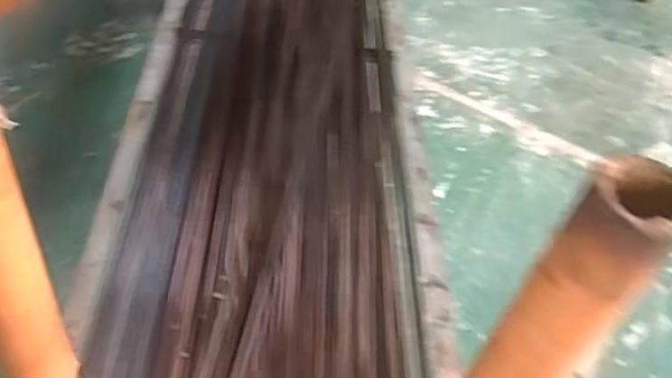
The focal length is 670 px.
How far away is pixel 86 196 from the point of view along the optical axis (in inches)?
76.55

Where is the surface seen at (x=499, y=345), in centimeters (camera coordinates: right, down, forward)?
(18.2, 17.4, 79.0)

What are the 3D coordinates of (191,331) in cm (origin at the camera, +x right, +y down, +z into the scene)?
(-21.9, 21.4, 101.5)

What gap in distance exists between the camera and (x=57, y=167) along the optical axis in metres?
1.925

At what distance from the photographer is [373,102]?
5.640 ft

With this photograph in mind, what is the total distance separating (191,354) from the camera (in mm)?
996

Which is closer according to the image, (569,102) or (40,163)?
(40,163)

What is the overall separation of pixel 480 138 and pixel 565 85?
0.470 m

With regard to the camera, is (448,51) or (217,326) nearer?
(217,326)

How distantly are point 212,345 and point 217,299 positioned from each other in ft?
0.250

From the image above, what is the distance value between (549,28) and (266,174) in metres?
2.126

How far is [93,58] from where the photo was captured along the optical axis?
7.330 feet

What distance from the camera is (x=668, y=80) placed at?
248.2 cm

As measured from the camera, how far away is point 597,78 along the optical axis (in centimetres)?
247.5

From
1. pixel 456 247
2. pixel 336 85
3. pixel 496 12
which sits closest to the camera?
pixel 336 85

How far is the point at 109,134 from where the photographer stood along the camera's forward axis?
1.974 metres

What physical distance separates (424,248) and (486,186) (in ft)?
3.163

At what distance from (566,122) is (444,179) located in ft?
1.897

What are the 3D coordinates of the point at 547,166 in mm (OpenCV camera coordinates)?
(666, -77, 2181)

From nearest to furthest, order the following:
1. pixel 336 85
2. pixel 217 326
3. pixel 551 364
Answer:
pixel 551 364 → pixel 217 326 → pixel 336 85

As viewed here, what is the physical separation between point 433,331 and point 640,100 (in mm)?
1723

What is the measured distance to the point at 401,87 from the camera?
1.585m

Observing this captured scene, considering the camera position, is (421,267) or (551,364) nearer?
(551,364)
